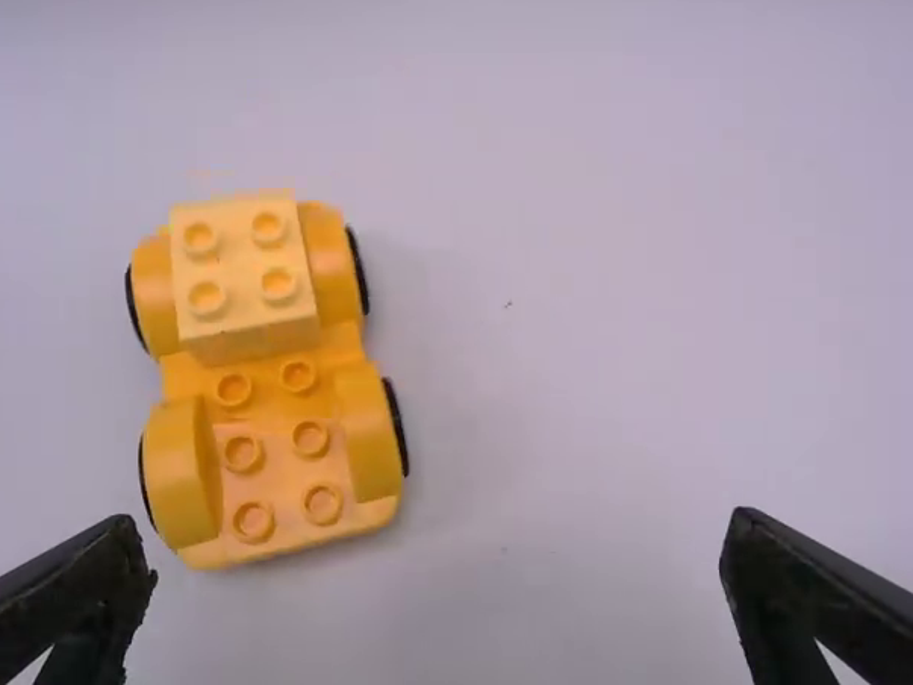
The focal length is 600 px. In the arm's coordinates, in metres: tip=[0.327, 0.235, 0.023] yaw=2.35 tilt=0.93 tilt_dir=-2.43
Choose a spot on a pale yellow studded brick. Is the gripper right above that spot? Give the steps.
Pale yellow studded brick: at (241, 275)
Where the gripper would land: (413, 579)
Error right in the image: about -0.044 m
Error up in the image: about 0.064 m
Image right, in the arm's axes = (cos(yaw), sin(yaw)) = (cos(2.35), sin(2.35)) = (-0.703, 0.711)
Image up, in the arm's axes = (-sin(yaw), cos(yaw)) = (-0.711, -0.703)
Move = error right * image right + error up * image up = -0.044 * (-0.703, 0.711) + 0.064 * (-0.711, -0.703) = (-0.015, -0.076) m
Target = tip + move = (0.327, 0.235) + (-0.015, -0.076) = (0.312, 0.159) m
Length of the move = sqrt((-0.015)^2 + (-0.076)^2) = 0.077 m
Lined up (within 0.02 m)? 0.077 >= 0.02, so no
